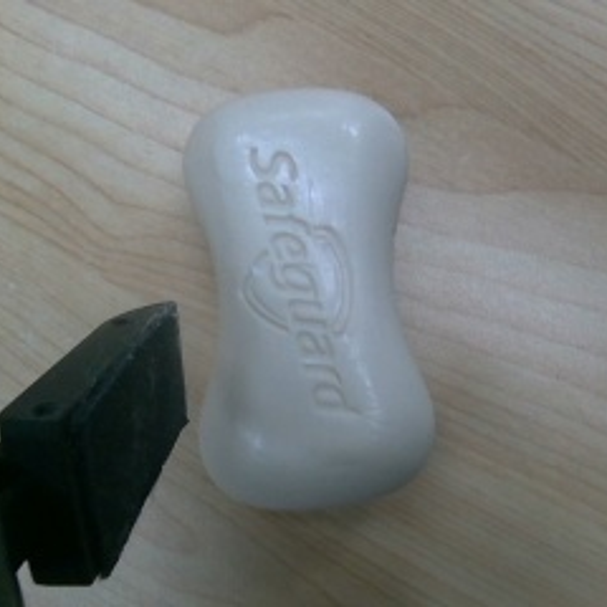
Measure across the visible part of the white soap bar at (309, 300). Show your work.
Actual span ≈ 8.8 cm
Edge pixels: (298, 92), (321, 506)
Span in the image = √((321 - 298)² + (506 - 92)²) = 415 px
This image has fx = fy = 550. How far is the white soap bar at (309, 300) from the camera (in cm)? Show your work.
Depth = focal length × actual span / span in the image = 550 × 8.8 / 415 = 11.7 cm
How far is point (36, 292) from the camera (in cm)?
13.9
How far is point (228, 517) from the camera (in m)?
0.14
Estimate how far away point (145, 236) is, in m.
0.14
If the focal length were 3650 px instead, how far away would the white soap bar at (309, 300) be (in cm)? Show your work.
Depth = focal length × actual span / span in the image = 3650 × 8.8 / 415 = 77.4 cm
